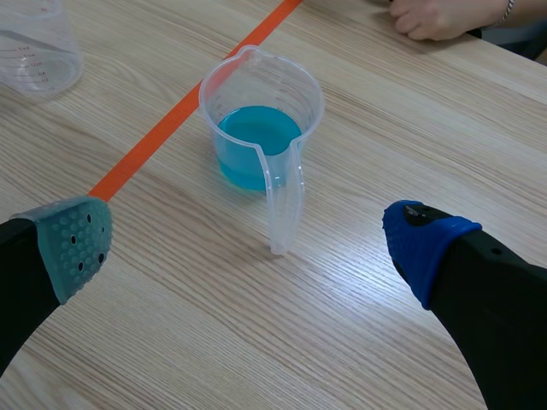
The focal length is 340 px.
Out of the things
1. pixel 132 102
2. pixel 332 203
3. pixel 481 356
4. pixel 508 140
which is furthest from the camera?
pixel 508 140

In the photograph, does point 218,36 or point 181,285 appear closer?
point 181,285

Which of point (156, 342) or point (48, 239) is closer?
point (48, 239)

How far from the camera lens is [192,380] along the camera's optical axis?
238mm

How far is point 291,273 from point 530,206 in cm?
25.6

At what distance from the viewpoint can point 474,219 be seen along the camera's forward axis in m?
0.320

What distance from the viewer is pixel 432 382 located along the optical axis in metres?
0.253

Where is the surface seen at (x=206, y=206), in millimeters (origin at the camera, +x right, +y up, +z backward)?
(-65, -3, -300)

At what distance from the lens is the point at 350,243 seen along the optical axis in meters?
0.297

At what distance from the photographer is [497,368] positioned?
71mm

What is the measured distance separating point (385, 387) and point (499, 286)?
21.9 cm

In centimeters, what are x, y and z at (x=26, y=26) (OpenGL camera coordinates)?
(-20.3, 14.3, -26.7)

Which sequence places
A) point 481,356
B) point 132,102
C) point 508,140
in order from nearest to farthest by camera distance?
point 481,356
point 132,102
point 508,140

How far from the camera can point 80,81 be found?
351 millimetres

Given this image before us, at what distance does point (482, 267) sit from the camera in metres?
0.074

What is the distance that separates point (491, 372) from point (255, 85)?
26.6 cm

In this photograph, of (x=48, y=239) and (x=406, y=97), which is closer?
(x=48, y=239)

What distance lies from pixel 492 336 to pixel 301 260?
0.217 metres

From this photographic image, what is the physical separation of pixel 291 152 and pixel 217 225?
10.2cm

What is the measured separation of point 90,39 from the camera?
0.378 metres

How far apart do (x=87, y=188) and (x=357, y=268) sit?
248 millimetres

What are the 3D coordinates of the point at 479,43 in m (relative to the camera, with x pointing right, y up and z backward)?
(0.266, 0.212, -0.438)

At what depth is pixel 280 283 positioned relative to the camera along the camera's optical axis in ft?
0.905
